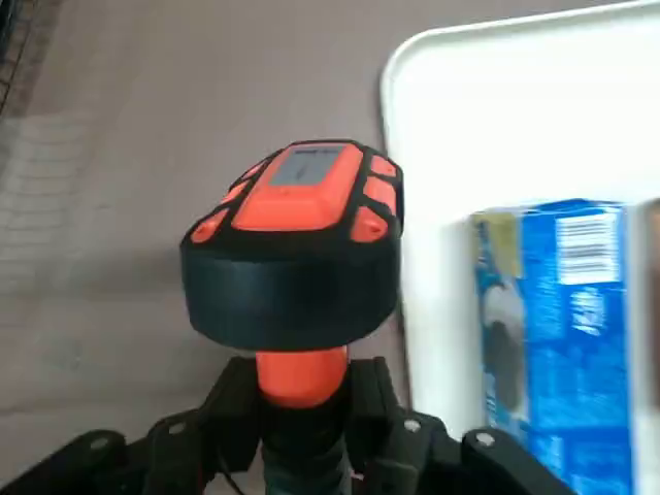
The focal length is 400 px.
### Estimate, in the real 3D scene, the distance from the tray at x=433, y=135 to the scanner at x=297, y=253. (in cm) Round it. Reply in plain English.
The distance from the tray at x=433, y=135 to the scanner at x=297, y=253 is 19 cm.

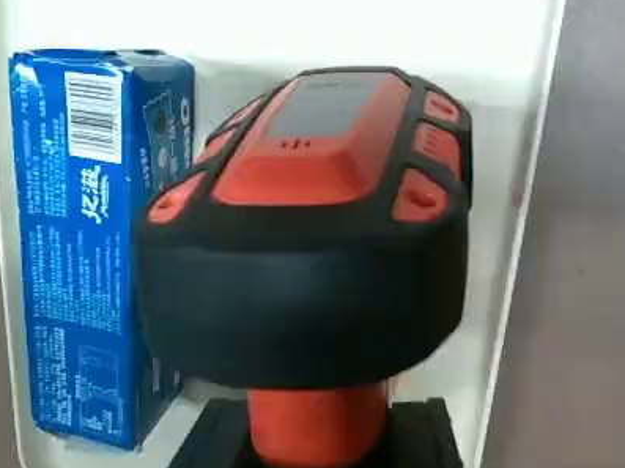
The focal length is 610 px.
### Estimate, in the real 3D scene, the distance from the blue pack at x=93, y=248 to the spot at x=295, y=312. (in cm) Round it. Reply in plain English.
The distance from the blue pack at x=93, y=248 to the spot at x=295, y=312 is 20 cm.

